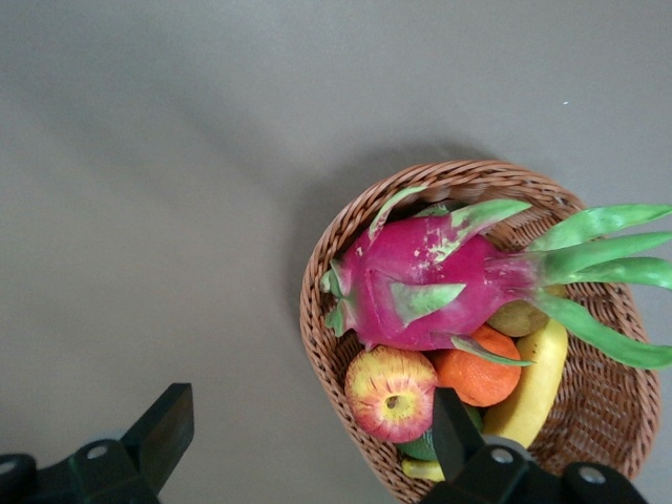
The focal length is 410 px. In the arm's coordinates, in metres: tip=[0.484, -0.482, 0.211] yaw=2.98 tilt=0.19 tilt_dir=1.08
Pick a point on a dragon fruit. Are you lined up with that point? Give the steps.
Dragon fruit: at (432, 290)
Going straight down, the gripper lands at: (334, 299)
Offset right in the image ≈ 0.061 m
Offset up in the image ≈ 0.020 m
Image right, in the arm's axes = (cos(yaw), sin(yaw)) = (cos(2.98), sin(2.98)) = (-0.987, 0.161)
Image up, in the arm's axes = (-sin(yaw), cos(yaw)) = (-0.161, -0.987)
Move = offset right · image right + offset up · image up = 0.061 · (-0.987, 0.161) + 0.020 · (-0.161, -0.987) = (-0.063, -0.010) m
New position = tip + move = (0.484, -0.482) + (-0.063, -0.010) = (0.421, -0.492) m
Length of the move = √((-0.063)² + (-0.010)²) = 0.064 m
Lined up (within 0.02 m)? 0.064 ≥ 0.02, so no
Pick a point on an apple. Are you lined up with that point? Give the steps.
Apple: at (391, 392)
Going straight down, the gripper lands at: (334, 299)
Offset right in the image ≈ 0.039 m
Offset up in the image ≈ -0.066 m
Image right, in the arm's axes = (cos(yaw), sin(yaw)) = (cos(2.98), sin(2.98)) = (-0.987, 0.161)
Image up, in the arm's axes = (-sin(yaw), cos(yaw)) = (-0.161, -0.987)
Move = offset right · image right + offset up · image up = 0.039 · (-0.987, 0.161) + (-0.066) · (-0.161, -0.987) = (-0.028, 0.071) m
New position = tip + move = (0.484, -0.482) + (-0.028, 0.071) = (0.456, -0.411) m
Length of the move = √((-0.028)² + 0.071²) = 0.076 m
Lined up (within 0.02 m)? 0.076 ≥ 0.02, so no
